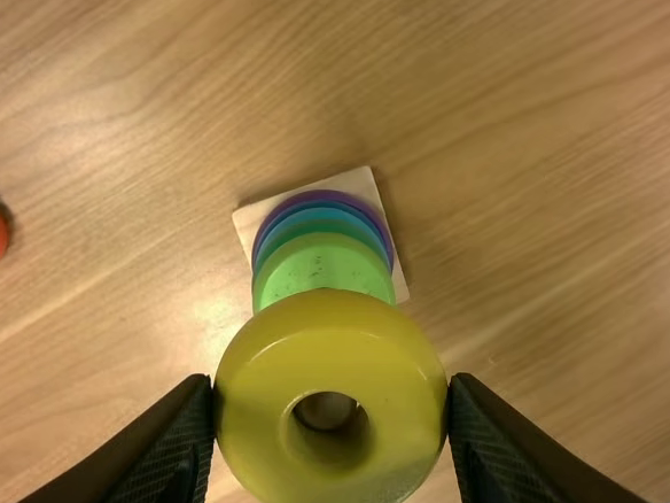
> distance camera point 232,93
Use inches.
10.2 in.
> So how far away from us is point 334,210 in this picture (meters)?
0.206 m.
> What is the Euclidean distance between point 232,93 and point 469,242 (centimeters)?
17.1 cm.
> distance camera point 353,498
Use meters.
0.088 m.
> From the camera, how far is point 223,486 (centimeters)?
30.5 cm.
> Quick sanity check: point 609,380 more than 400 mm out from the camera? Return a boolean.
False
